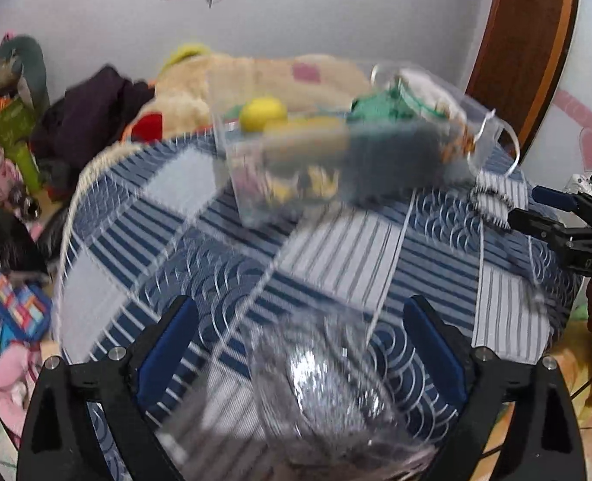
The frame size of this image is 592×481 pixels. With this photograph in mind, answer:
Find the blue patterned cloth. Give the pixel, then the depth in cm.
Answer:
(197,248), 18.0 cm

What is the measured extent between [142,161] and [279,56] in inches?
55.94

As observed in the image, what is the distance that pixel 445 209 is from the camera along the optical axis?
21.2 cm

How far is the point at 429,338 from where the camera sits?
0.083m

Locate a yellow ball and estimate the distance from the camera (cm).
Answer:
[263, 112], 23.0 cm

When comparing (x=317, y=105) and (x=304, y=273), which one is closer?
(x=304, y=273)

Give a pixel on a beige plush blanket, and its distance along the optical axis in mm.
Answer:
(283, 79), 254 mm

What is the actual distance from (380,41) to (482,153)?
5.522 ft

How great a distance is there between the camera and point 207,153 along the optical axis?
0.815 feet

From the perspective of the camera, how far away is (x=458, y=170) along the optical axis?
223 mm

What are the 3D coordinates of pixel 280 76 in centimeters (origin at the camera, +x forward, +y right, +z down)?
(25.0, -1.8, -17.8)

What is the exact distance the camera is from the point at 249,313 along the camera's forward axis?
0.156 meters

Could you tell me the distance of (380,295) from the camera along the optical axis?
164mm

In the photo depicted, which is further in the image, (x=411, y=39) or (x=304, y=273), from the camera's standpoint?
(x=411, y=39)

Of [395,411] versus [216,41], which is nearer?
[395,411]

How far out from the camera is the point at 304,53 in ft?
4.257

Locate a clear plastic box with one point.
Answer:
(331, 148)

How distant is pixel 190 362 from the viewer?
0.135 m

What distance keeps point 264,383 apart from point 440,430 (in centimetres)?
10.8

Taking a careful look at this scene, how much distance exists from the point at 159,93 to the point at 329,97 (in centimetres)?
50.4

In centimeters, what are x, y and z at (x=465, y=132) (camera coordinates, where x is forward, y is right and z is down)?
(16.9, 13.6, -8.6)
